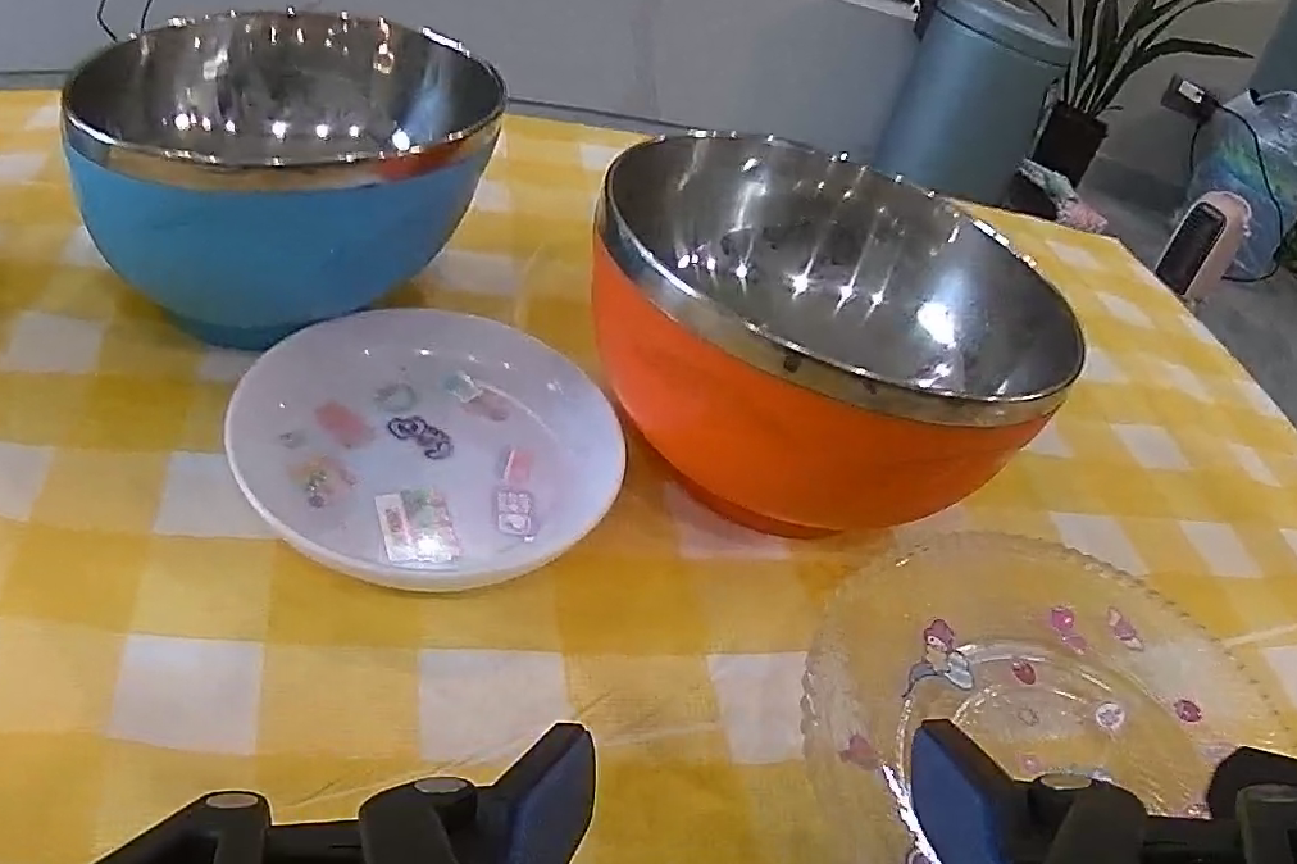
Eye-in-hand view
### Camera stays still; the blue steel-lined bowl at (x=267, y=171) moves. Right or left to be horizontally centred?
right

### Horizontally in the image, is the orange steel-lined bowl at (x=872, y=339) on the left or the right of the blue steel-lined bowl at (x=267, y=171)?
right

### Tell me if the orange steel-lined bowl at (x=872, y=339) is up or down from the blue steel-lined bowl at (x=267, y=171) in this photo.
down

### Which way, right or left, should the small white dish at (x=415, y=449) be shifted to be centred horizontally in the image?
right

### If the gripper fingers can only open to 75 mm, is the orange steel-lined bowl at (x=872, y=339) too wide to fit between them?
yes

